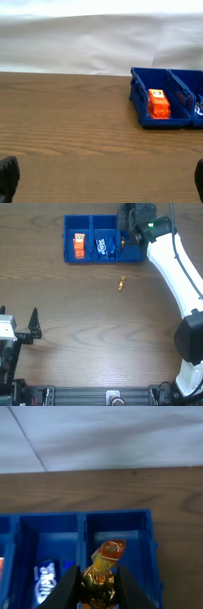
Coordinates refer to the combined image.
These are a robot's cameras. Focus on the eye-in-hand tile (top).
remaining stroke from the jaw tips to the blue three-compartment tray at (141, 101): 287 millimetres
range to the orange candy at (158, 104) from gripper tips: 334 millimetres
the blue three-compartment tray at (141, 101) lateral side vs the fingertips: Right
